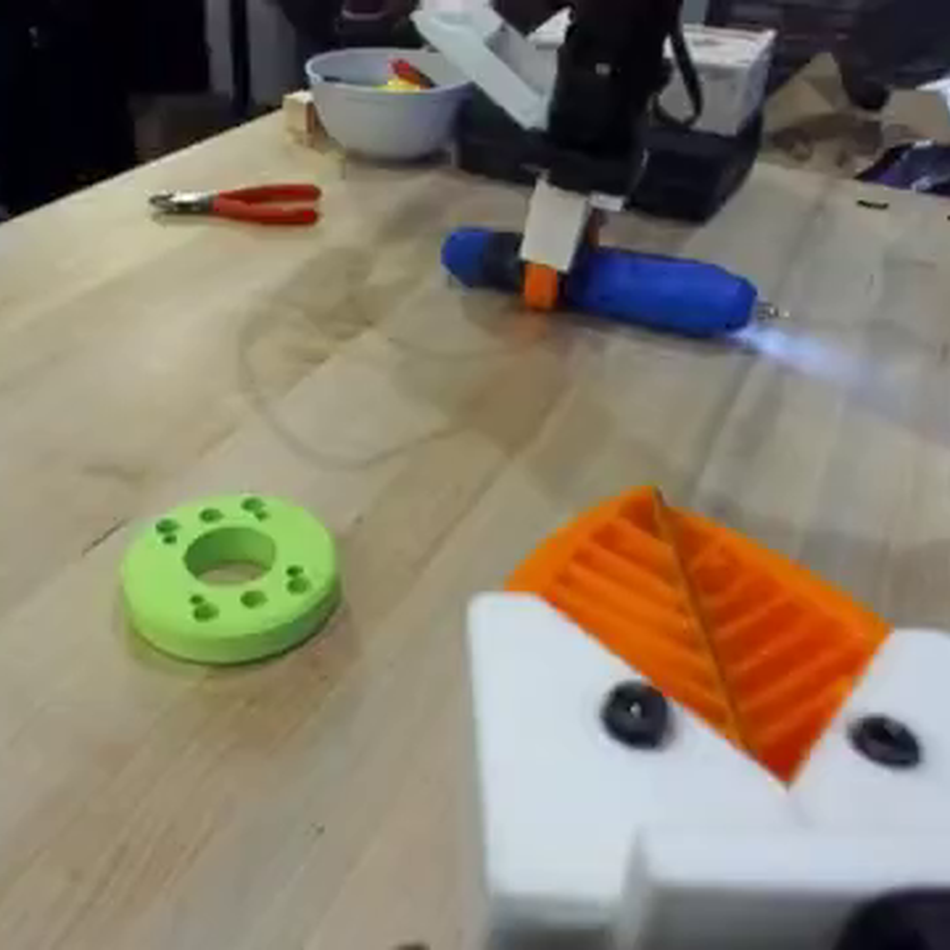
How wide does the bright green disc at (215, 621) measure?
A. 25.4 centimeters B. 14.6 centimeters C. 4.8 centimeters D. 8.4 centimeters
D. 8.4 centimeters

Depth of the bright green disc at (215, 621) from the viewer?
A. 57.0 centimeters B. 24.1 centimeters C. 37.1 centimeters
C. 37.1 centimeters

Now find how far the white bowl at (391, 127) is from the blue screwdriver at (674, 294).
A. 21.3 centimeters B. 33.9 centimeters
B. 33.9 centimeters

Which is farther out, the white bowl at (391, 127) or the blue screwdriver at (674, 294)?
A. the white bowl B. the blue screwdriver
A. the white bowl

